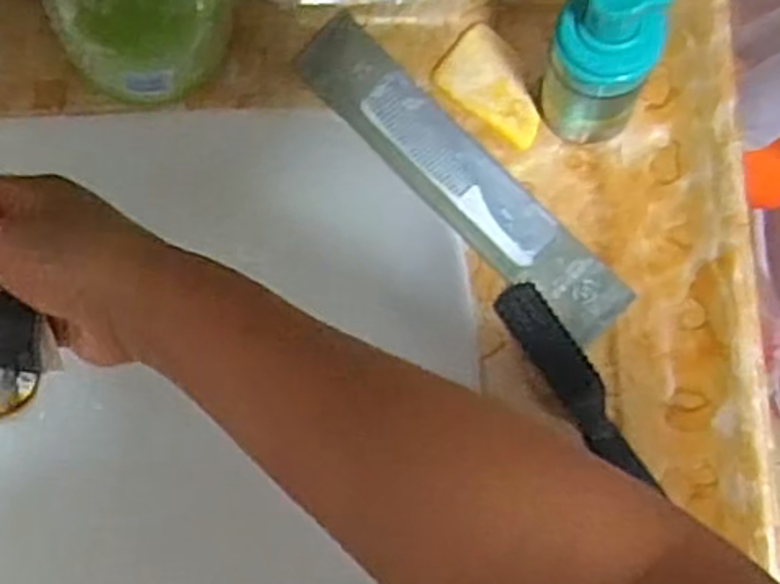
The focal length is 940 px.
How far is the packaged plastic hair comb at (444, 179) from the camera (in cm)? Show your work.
Edge pixels: (312, 37), (609, 326)
Real span: about 21.9 cm
Span in the image = sqrt((609 - 312)^2 + (326 - 37)^2) = 414 px
Distance from the camera = focal length * real span / span in the image = 940 * 21.9 / 414 = 49.7 cm
